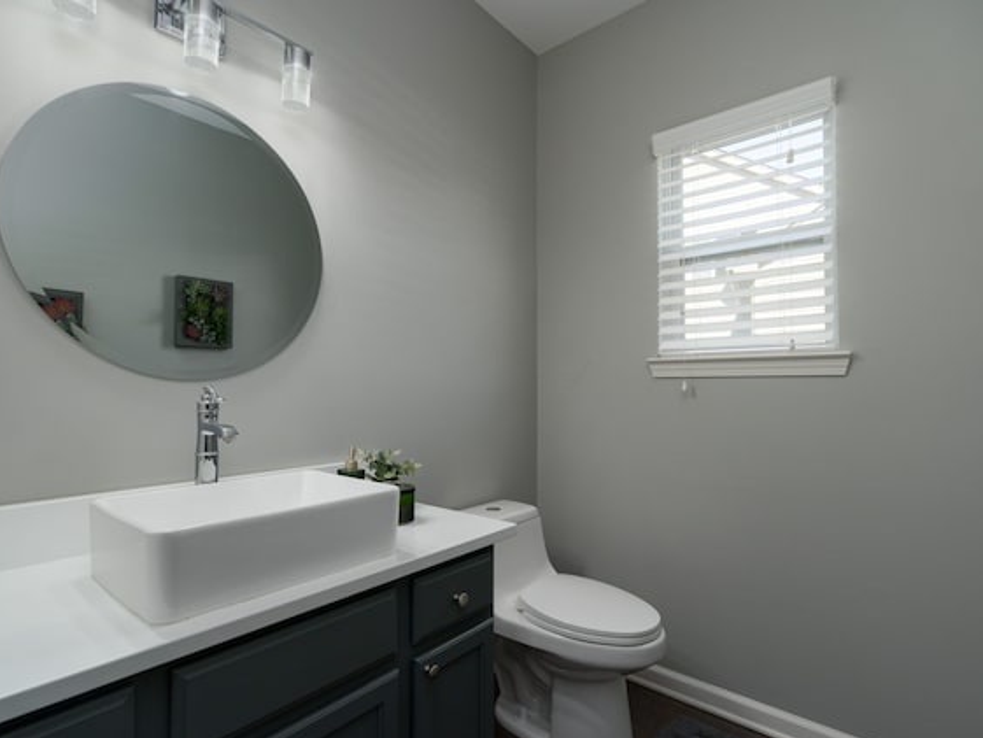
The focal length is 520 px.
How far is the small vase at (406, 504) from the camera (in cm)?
137.9
